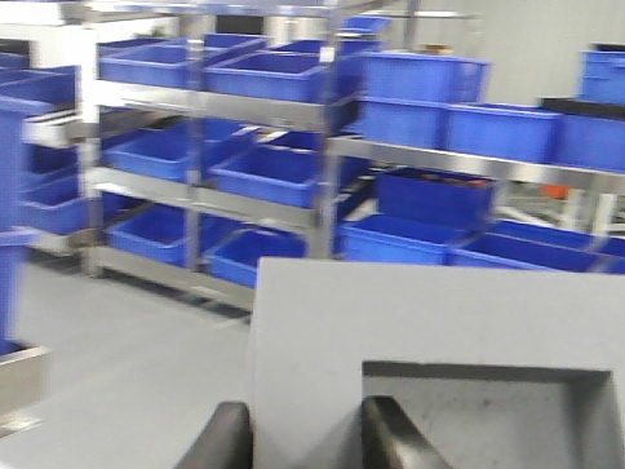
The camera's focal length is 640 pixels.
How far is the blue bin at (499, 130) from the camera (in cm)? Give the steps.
Real size: about 35.9 cm
Edges: (448, 124), (555, 137)
Size in the image = sqrt((555 - 448)^2 + (137 - 124)^2) = 108 px
Distance from the camera = focal length * real size / size in the image = 640 * 35.9 / 108 = 212.7 cm
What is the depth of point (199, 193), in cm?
286.2
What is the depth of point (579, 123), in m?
2.088
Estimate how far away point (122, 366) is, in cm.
243.5
